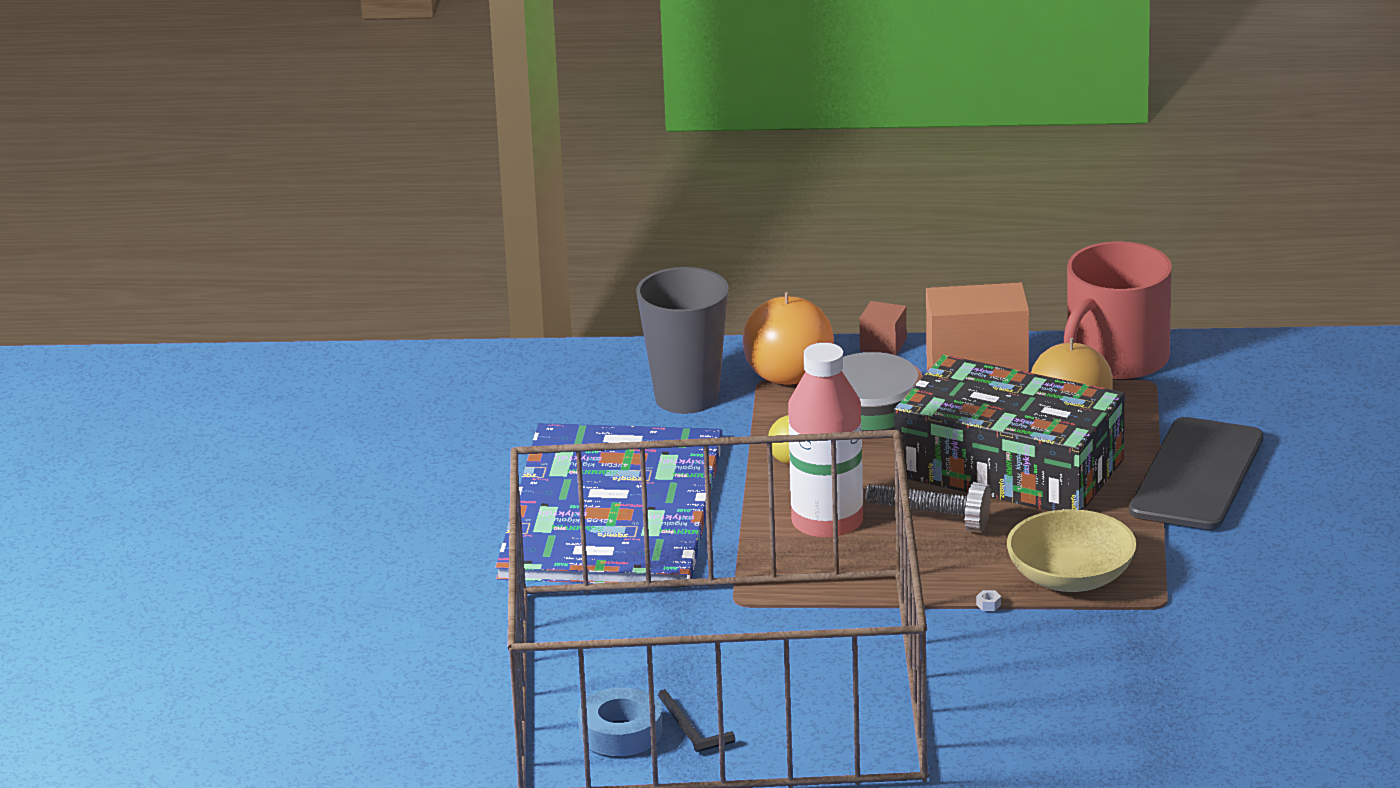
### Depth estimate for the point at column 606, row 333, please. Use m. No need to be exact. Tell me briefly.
About 5.3 meters.

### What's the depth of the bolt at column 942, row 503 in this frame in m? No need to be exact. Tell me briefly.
Close to 3.4 meters.

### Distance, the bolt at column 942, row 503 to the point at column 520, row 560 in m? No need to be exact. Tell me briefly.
Around 0.3 meters, point to point.

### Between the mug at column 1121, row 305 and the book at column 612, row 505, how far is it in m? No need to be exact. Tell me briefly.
Estimated: 0.5 meters.

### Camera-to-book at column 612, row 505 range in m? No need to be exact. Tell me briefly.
It's roughly 3.5 meters from the lens.

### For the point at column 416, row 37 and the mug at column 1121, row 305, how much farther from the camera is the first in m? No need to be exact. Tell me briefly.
2.4 meters, approximately.

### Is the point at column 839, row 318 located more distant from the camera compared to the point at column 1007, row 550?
Yes

